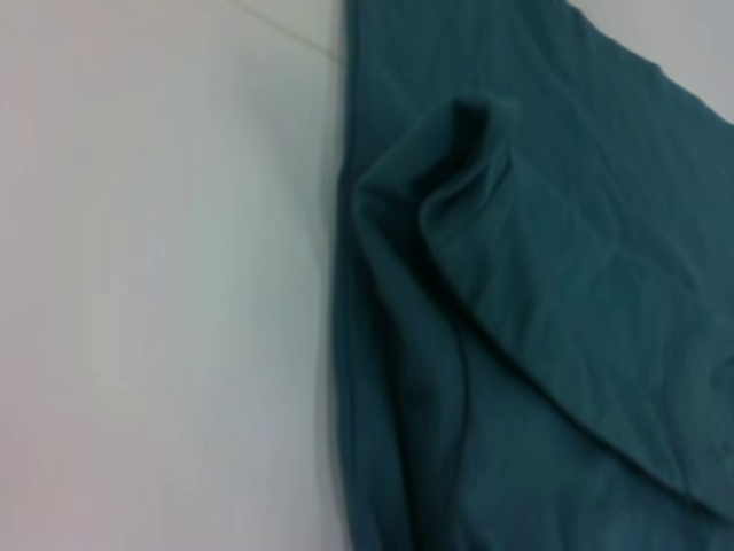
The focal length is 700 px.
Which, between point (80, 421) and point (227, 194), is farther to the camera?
point (227, 194)

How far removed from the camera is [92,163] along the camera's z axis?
0.203 metres

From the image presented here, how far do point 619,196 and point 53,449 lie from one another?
31.8 cm

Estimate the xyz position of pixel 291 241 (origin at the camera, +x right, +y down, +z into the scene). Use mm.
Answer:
(-23, -13, 233)

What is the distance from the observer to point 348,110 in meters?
0.282

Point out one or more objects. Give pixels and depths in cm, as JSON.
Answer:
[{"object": "shirt", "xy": [551, 288], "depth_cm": 25.0}]

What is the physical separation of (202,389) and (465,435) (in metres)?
0.086

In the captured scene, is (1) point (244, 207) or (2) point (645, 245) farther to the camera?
(2) point (645, 245)

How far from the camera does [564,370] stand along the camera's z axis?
0.265 m

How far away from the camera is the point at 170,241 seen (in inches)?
8.10

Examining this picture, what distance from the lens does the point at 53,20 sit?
0.718ft

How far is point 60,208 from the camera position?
0.624 ft

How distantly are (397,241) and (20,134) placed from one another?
0.375ft

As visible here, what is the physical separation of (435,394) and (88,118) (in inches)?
5.32

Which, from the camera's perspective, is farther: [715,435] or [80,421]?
[715,435]

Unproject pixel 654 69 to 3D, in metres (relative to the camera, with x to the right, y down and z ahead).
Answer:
(0.212, -0.152, 0.508)

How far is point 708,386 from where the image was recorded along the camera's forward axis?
33.8cm

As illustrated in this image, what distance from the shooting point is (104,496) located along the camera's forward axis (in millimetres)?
163
